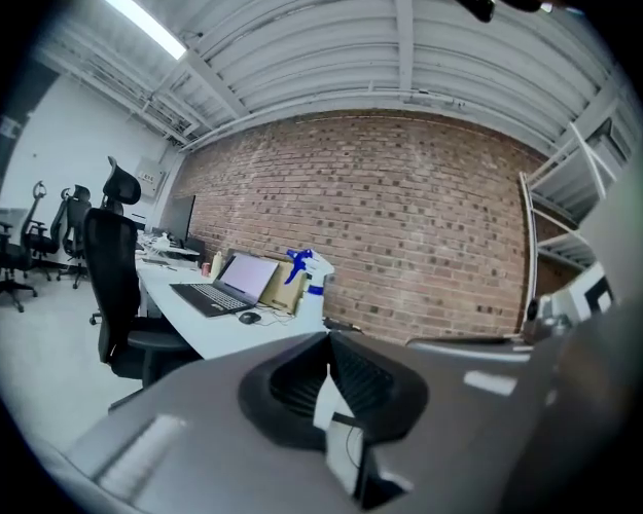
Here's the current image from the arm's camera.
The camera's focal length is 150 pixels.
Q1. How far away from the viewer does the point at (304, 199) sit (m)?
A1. Estimated at 1.067 m.

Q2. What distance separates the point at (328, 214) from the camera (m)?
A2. 0.996 m or so.

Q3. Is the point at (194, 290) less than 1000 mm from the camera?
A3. Yes.

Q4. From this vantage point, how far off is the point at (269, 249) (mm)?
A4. Roughly 1096 mm from the viewpoint.

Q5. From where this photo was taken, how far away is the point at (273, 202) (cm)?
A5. About 114.9 cm.

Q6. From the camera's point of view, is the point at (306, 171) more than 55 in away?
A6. No.

